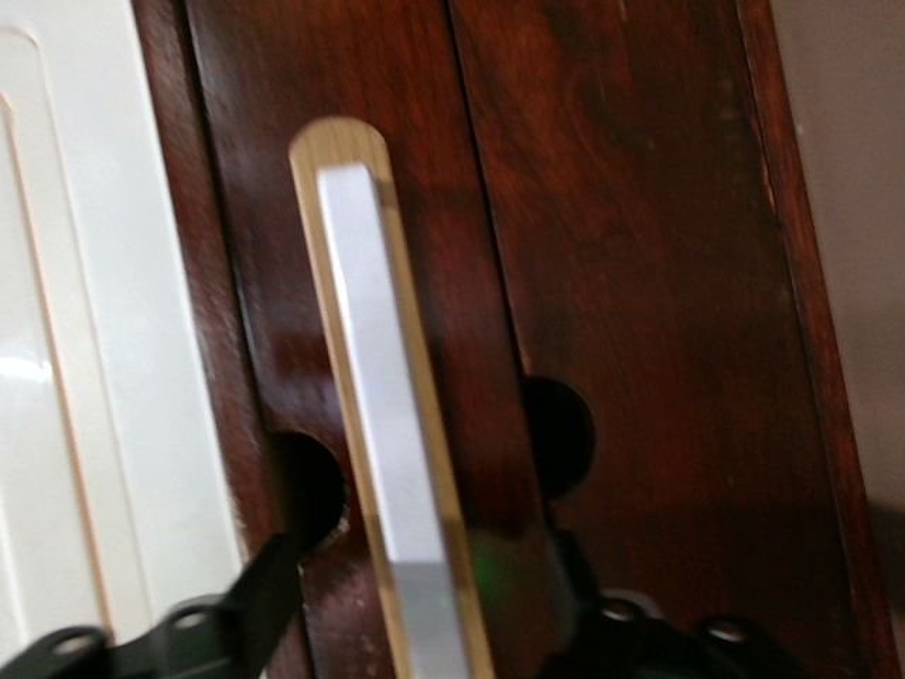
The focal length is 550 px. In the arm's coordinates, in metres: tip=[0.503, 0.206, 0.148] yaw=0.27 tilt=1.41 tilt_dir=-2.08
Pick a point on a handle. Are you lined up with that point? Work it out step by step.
Handle: at (383, 423)
Where the gripper would land if lowered straight down: (558, 489)
Gap right in the image: about -0.014 m
Gap up in the image: about 0.038 m
Image right, in the arm's axes = (cos(yaw), sin(yaw)) = (cos(0.27), sin(0.27)) = (0.964, 0.267)
Image up, in the arm's axes = (-sin(yaw), cos(yaw)) = (-0.267, 0.964)
Move = gap right * image right + gap up * image up = -0.014 * (0.964, 0.267) + 0.038 * (-0.267, 0.964) = (-0.024, 0.033) m
Goal = tip + move = (0.503, 0.206) + (-0.024, 0.033) = (0.479, 0.239) m
Distance to move = sqrt((-0.024)^2 + 0.033^2) = 0.041 m
Lined up (within 0.02 m)? 0.041 >= 0.02, so no
